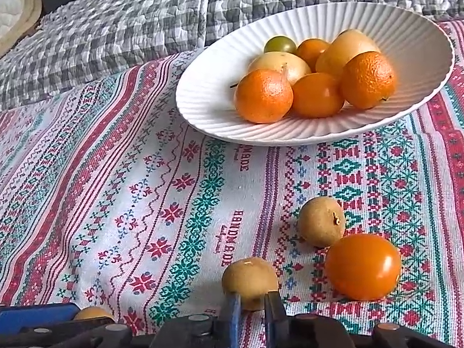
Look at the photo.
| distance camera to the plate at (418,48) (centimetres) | 24.3 |
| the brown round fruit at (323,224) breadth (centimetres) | 2.4 |
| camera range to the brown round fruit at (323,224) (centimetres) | 18.4 |
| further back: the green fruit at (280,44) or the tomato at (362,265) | green fruit |
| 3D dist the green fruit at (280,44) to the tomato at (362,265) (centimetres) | 20.8 |
